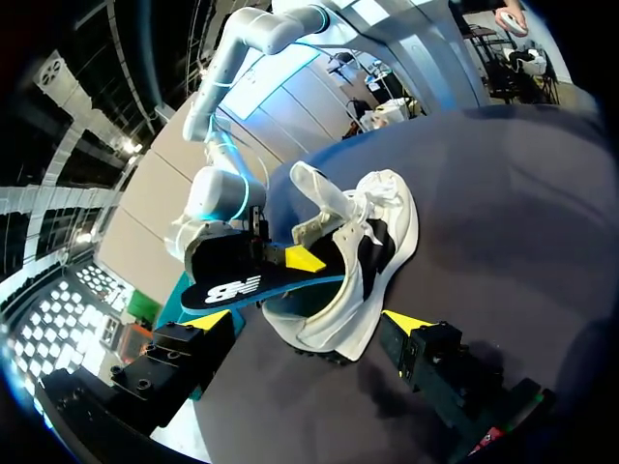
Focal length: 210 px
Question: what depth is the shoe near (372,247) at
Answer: 0.220m

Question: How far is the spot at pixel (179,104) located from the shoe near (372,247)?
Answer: 6.815m

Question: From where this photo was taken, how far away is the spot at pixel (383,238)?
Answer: 0.229m

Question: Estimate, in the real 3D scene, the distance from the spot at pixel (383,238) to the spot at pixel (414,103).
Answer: 2.695m

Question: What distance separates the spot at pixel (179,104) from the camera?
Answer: 4.219m

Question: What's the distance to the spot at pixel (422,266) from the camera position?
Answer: 0.225m

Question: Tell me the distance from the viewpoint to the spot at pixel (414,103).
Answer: 1.916m

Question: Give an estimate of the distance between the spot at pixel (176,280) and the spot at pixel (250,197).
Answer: 2.506m

